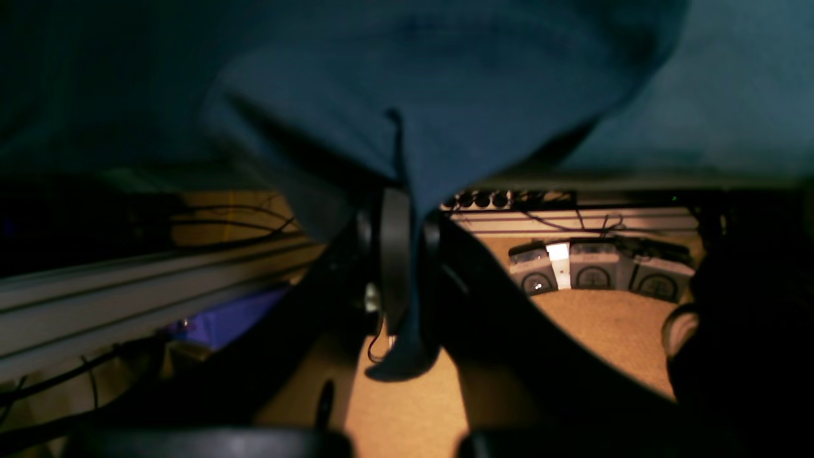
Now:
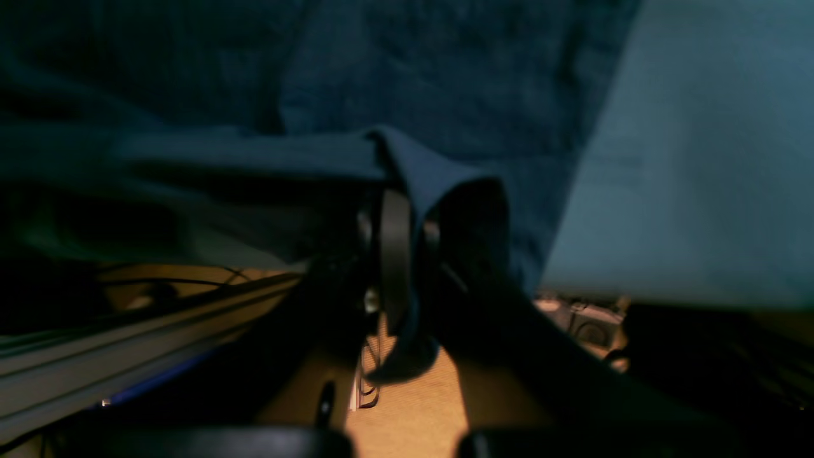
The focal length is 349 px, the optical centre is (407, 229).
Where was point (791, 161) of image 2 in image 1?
out of view
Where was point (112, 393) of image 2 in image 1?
[187, 315]
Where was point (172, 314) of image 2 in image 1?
[231, 251]
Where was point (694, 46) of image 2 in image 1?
out of view
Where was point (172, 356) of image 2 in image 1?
[234, 289]
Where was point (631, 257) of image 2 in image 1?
[731, 137]
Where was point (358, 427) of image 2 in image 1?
hidden
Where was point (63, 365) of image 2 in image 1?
[138, 286]
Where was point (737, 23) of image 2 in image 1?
out of view
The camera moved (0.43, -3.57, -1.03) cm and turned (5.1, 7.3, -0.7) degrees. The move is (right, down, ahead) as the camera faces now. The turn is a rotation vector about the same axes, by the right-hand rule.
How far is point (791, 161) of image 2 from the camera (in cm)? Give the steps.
In image 1: out of view, so can't triangulate
Depth by eye ~ 15.3 cm
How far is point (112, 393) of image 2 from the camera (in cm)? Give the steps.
In image 1: (187, 315)
Lens distortion: small
With the camera's turn undone = (187, 315) rotated by (-5.1, -7.3, 0.7) degrees = (110, 356)
Parallax in y = 356 - 393 = -37 px
Pixels from centre = 356 - 229 = 127 px
Depth = (focal length * move down - pixels from centre * move ahead) / parallax = (349 * (-3.57) - 127 * (-1.03)) / (-37) = (-1245.93 - (-130.81)) / (-37) = -1115.12 / (-37) = 30.1 cm
